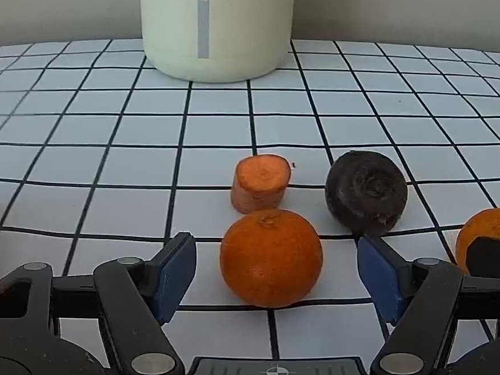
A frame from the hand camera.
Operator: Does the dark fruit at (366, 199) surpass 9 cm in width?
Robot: nope
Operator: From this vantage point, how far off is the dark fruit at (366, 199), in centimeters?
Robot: 19.6 cm
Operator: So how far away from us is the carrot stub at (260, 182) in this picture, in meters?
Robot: 0.203 m
